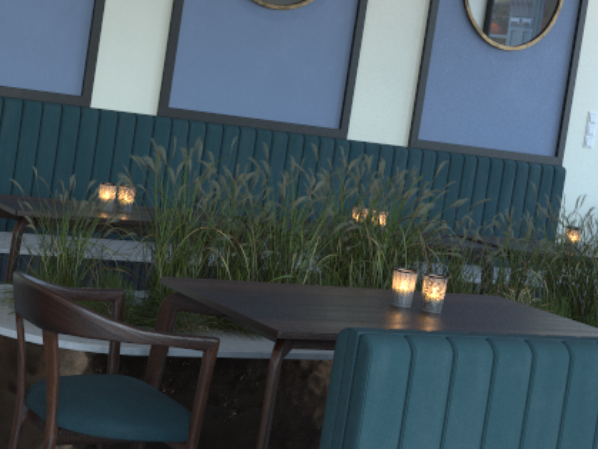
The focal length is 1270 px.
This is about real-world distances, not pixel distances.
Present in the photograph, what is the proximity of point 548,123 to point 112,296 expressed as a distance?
5.29 m

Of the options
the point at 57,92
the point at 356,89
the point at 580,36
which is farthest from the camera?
the point at 580,36

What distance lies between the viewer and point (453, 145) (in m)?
8.18

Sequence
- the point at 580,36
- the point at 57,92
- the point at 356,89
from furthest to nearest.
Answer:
1. the point at 580,36
2. the point at 356,89
3. the point at 57,92

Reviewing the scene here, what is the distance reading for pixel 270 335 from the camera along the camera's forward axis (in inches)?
139

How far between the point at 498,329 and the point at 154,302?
4.16 feet

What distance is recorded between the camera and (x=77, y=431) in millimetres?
3424

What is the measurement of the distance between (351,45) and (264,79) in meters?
0.64

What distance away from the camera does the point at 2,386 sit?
14.0ft

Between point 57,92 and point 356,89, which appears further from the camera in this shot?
point 356,89

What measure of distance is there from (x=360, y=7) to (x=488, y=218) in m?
1.69

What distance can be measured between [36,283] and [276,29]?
4.18m

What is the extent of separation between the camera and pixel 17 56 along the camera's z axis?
6467 mm

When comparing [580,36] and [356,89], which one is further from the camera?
[580,36]

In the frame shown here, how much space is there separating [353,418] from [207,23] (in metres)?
4.76

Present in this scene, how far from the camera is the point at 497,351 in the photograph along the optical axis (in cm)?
276

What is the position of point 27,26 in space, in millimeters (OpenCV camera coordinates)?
(-1413, -1031, 6467)

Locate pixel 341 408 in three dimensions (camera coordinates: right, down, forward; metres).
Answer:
(0.08, 0.37, 2.62)

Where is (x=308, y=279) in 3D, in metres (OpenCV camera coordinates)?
(0.03, 0.21, 4.87)

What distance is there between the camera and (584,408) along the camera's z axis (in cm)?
291

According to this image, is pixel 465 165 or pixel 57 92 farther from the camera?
pixel 465 165

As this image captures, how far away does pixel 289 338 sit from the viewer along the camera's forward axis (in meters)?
3.52

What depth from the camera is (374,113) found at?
782 centimetres
